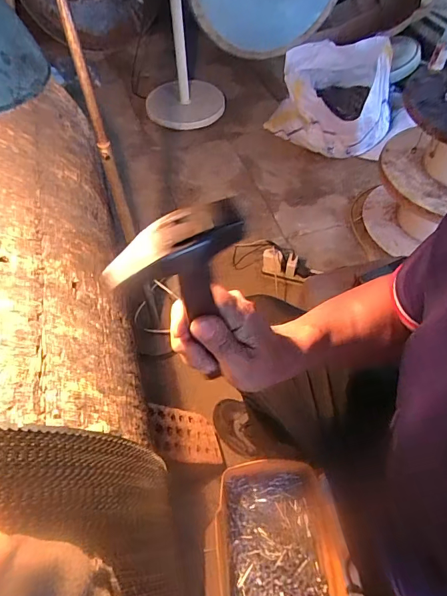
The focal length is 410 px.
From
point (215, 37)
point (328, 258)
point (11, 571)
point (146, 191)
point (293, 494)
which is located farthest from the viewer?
point (215, 37)

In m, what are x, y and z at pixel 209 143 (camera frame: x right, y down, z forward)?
(-0.050, -0.570, 1.496)

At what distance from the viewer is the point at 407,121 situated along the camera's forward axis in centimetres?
146.2

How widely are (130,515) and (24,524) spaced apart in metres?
0.102

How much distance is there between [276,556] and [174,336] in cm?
30.1

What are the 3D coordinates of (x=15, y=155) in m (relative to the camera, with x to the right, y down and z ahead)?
(-0.266, -0.183, 0.518)

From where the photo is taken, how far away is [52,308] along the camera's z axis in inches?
16.81

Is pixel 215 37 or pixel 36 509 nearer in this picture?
pixel 36 509

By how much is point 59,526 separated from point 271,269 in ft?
2.926

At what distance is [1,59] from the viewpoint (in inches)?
9.05

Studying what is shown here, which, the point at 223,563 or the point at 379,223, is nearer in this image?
the point at 223,563

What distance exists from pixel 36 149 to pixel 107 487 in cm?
45.4

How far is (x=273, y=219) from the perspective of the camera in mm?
1297

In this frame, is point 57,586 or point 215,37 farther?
point 215,37

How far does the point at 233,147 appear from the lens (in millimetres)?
1483

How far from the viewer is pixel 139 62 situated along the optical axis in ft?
6.180

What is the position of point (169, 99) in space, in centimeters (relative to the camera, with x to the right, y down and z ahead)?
(-20.9, -77.1, 157.5)

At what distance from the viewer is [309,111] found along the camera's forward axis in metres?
1.412

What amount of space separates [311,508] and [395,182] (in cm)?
86.4

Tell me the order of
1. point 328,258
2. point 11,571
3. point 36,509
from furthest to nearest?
point 328,258 → point 36,509 → point 11,571

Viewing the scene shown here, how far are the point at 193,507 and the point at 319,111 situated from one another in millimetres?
1277

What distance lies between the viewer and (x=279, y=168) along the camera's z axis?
55.51 inches

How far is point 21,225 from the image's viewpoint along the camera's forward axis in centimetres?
45.9
